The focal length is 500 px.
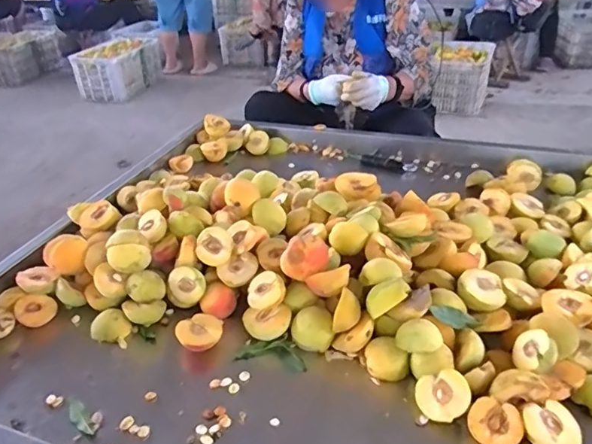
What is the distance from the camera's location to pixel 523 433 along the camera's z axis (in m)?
0.577

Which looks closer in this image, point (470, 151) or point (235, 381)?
point (235, 381)

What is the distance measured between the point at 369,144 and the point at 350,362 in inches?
28.61

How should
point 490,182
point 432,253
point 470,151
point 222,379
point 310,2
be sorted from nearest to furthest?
point 222,379 → point 432,253 → point 490,182 → point 470,151 → point 310,2

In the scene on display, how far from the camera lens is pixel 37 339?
74.0 cm

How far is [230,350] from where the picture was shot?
28.56 inches

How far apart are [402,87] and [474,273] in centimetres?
77.7

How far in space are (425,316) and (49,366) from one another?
54.0 centimetres

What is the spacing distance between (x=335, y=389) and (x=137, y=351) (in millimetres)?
299

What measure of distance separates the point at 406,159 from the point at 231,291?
66.9cm

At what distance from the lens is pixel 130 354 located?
718 millimetres

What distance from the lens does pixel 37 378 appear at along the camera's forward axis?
668 mm

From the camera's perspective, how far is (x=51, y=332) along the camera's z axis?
2.469ft

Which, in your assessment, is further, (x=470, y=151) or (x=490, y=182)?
(x=470, y=151)

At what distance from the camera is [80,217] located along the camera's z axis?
0.884m

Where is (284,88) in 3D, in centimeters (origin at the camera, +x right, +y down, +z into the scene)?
(-3.9, -40.5, 153.4)

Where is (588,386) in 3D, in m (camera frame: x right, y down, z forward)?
(0.361, 0.205, 0.640)

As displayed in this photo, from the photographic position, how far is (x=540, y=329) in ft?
2.119

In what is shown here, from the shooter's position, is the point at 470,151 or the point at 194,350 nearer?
the point at 194,350

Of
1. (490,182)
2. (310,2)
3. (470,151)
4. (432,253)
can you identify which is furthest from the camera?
(310,2)

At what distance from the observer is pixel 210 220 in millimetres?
851

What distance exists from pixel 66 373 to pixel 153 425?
6.51 inches

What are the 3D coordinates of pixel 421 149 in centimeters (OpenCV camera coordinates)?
(31.1, -18.1, 128.7)
